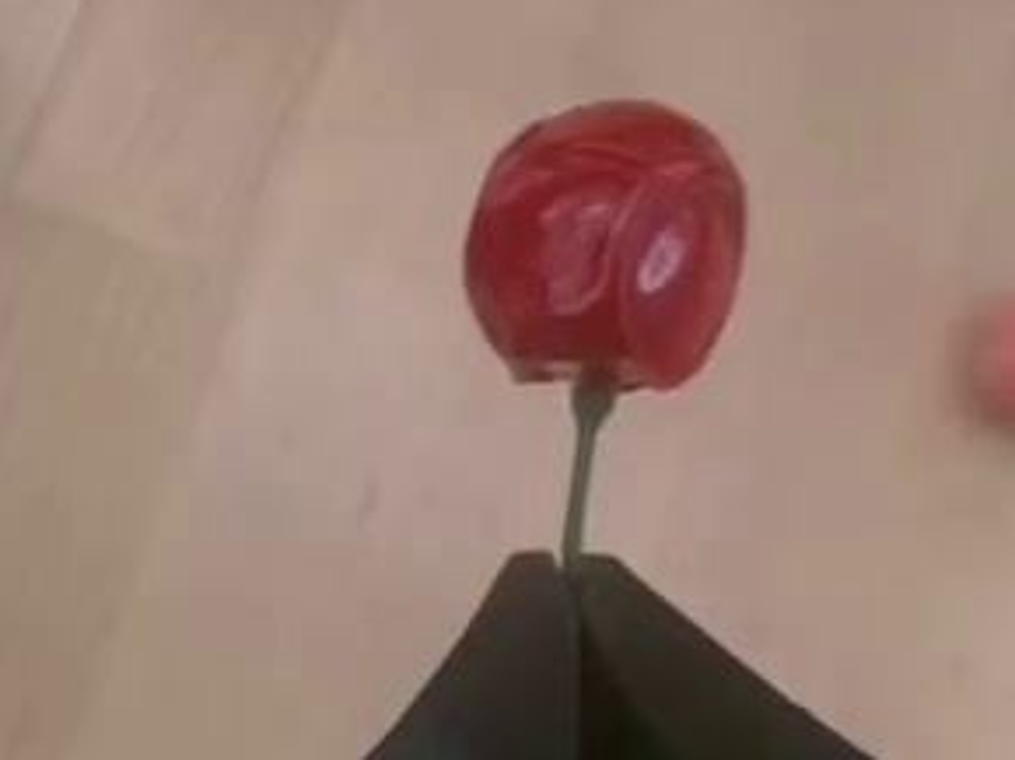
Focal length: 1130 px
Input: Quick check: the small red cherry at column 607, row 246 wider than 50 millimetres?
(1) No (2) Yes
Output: 1
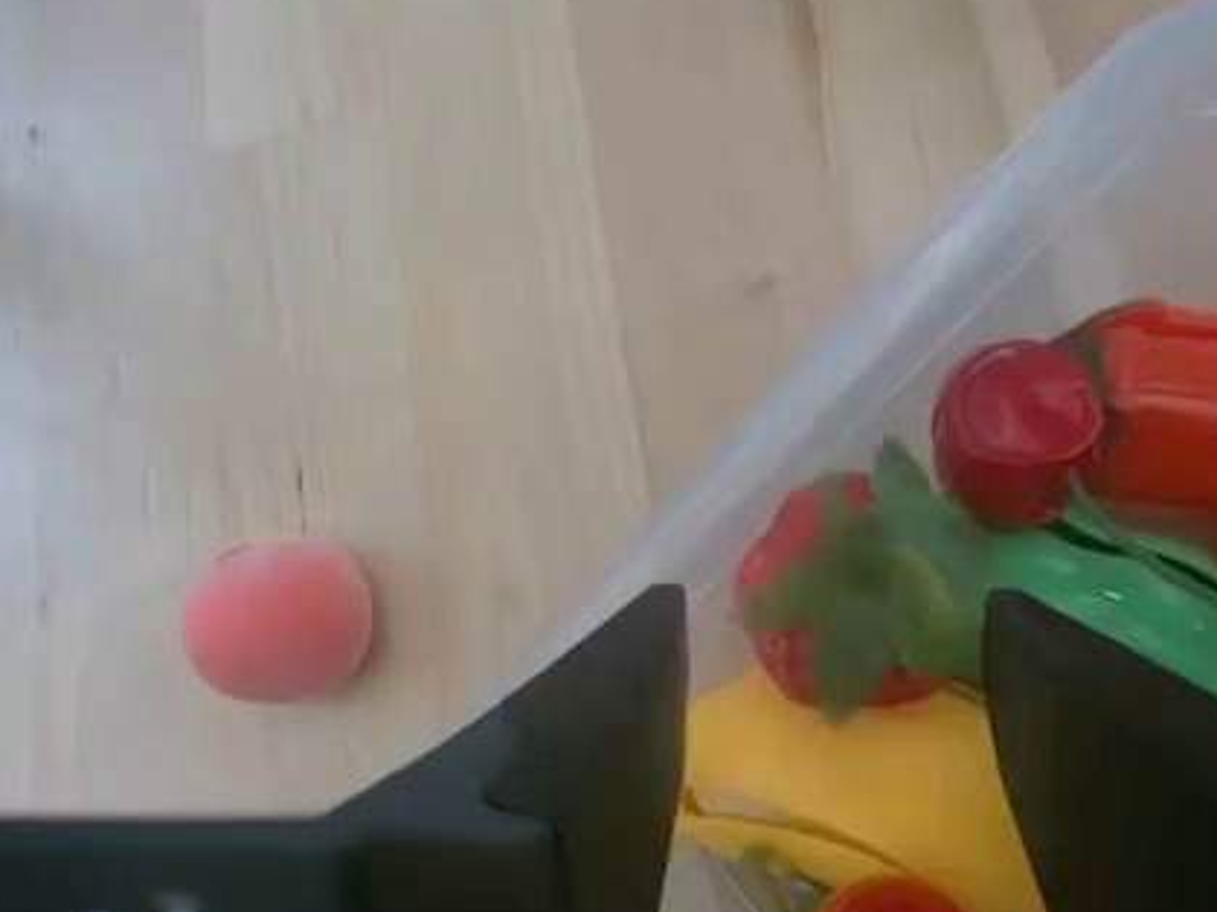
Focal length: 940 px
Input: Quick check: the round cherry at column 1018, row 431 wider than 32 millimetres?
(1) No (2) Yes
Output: 1
